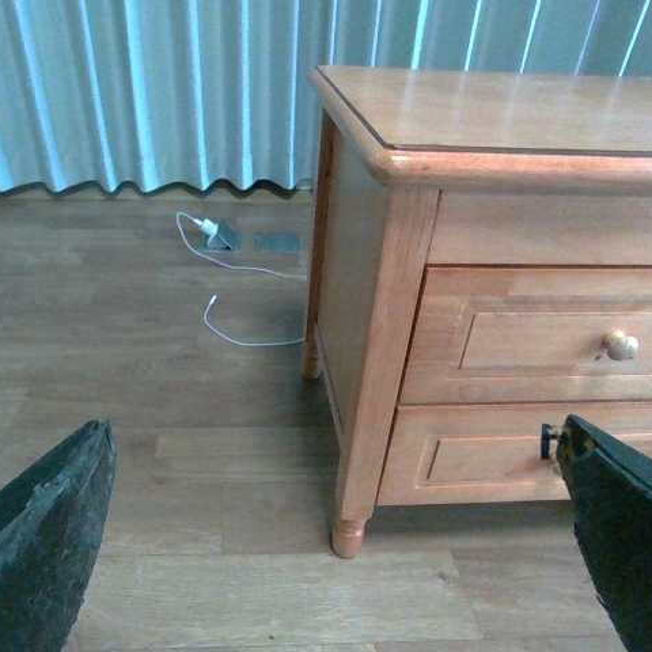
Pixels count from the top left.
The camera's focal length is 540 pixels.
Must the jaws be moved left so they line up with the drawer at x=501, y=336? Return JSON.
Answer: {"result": false}
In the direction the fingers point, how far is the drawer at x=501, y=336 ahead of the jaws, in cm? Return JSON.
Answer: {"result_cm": 33.2}
